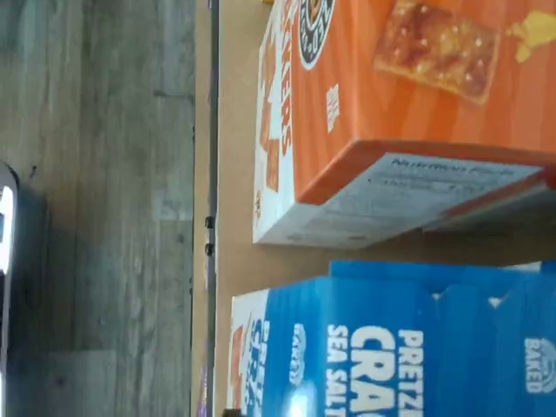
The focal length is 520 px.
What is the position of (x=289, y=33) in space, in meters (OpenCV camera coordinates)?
(0.002, -0.082, 0.235)

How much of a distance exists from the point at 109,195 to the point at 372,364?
0.994 m

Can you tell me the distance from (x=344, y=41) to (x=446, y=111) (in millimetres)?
37

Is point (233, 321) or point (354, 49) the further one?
point (233, 321)

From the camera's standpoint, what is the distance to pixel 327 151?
0.167 metres

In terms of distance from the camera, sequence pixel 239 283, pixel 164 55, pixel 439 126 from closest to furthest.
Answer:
1. pixel 439 126
2. pixel 239 283
3. pixel 164 55

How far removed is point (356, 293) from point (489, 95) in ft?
0.230

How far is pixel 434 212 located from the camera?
0.222 metres

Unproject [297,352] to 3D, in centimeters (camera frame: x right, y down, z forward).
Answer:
(0.3, 3.6, 14.0)

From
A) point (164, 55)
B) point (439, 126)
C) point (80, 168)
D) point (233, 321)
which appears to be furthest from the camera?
point (164, 55)

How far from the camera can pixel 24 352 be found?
954 millimetres

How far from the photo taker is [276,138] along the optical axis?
0.259 meters

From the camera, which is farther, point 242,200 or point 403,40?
point 242,200

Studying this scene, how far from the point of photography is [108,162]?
1048 millimetres

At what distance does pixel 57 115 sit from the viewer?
3.433 ft

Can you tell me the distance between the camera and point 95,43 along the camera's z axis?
1.091 m

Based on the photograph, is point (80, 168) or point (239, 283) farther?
point (80, 168)

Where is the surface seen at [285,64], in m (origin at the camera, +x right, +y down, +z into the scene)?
(0.000, -0.071, 0.244)

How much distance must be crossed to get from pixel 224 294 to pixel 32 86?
90.7cm

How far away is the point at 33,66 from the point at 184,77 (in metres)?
0.296

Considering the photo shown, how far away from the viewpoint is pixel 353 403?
0.373ft

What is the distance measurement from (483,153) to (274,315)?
84 mm

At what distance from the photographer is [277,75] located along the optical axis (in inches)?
10.34
